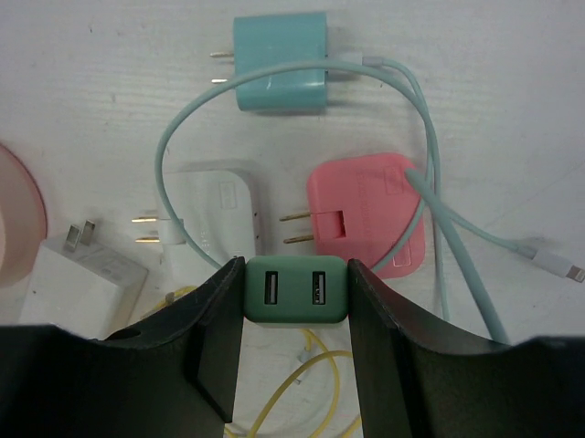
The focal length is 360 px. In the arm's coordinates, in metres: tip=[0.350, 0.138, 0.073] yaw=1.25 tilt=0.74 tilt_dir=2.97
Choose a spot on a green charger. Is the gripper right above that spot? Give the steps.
Green charger: pixel (291, 289)
Where the gripper would land: (296, 267)
Gap right in the picture ≈ 0.000 m
Gap up in the picture ≈ -0.003 m
Picture right, in the arm's axes = (cos(yaw), sin(yaw)) = (cos(1.25), sin(1.25)) = (0.315, 0.949)
Picture up, in the arm's axes = (-sin(yaw), cos(yaw)) = (-0.949, 0.315)
Move = gap right · picture right + gap up · picture up = 0.000 · (0.315, 0.949) + (-0.003) · (-0.949, 0.315) = (0.003, -0.001) m
New position = tip + move = (0.350, 0.138) + (0.003, -0.001) = (0.353, 0.137) m
Length of the move = √(0.003² + (-0.001)²) = 0.003 m
Lined up (within 0.02 m)? 0.003 < 0.02, so yes
